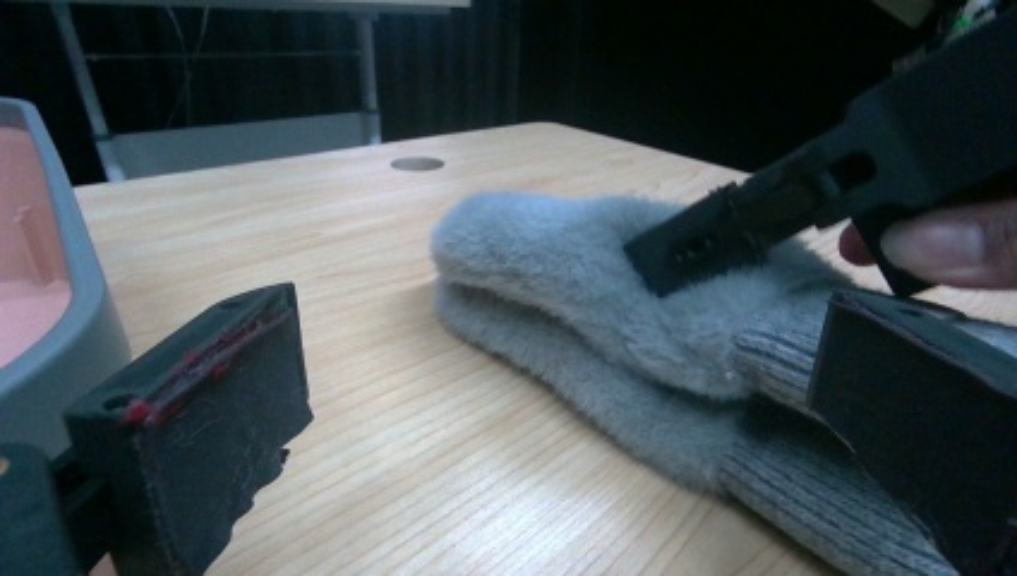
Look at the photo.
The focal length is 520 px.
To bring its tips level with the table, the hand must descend 0.076 metres.
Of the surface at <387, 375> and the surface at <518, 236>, the surface at <518, 236> is higher.
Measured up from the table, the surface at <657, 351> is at 0.038 metres.
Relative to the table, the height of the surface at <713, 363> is 0.042 metres.
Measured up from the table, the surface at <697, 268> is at 0.065 metres.
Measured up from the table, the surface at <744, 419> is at 0.023 metres.
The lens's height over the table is 0.137 metres.
